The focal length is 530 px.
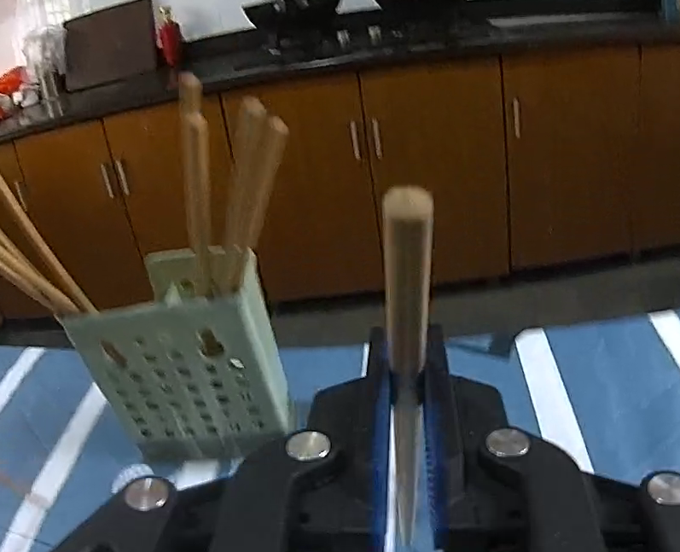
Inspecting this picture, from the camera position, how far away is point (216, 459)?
37.8 cm

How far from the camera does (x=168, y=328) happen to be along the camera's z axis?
0.310 meters

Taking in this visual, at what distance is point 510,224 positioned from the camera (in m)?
1.484

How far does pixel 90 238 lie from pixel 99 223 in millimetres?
69

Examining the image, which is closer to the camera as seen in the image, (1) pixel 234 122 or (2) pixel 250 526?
(2) pixel 250 526

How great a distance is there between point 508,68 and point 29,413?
4.263 feet

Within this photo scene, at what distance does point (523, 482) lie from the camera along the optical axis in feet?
0.221

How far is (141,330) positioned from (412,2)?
1401mm

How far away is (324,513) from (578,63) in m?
1.454

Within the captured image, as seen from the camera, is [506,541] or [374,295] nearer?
[506,541]

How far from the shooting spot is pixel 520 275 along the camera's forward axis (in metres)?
1.639

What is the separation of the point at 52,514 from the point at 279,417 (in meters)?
0.206

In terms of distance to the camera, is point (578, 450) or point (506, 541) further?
point (578, 450)

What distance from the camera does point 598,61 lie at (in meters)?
1.216

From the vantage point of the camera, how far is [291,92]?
1334 millimetres

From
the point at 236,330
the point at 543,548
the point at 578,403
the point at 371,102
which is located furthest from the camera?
the point at 371,102

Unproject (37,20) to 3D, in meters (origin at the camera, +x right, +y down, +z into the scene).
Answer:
(-1.338, -1.029, 1.780)

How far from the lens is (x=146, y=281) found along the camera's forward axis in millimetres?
1658

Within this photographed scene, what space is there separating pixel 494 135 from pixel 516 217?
26.3 centimetres

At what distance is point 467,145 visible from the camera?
1.369 metres

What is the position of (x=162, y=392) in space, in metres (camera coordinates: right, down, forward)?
(-0.123, 0.082, 0.343)

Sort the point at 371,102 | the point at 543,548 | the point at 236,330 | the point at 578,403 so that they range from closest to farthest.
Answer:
the point at 543,548 < the point at 236,330 < the point at 578,403 < the point at 371,102

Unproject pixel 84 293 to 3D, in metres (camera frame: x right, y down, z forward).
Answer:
(-0.906, 0.080, 1.705)
